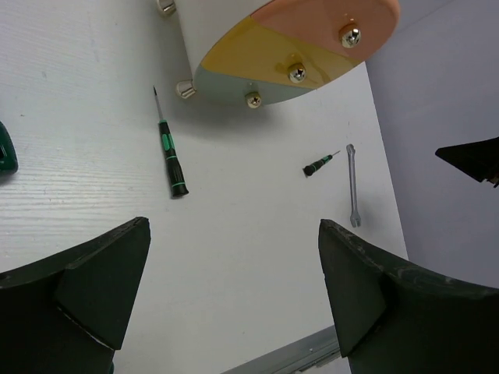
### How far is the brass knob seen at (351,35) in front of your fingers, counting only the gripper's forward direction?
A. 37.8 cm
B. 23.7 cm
B.

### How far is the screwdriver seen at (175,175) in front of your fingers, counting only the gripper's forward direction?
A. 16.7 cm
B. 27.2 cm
A.

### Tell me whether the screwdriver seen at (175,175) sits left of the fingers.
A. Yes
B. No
A.

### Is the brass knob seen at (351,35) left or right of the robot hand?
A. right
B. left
A.

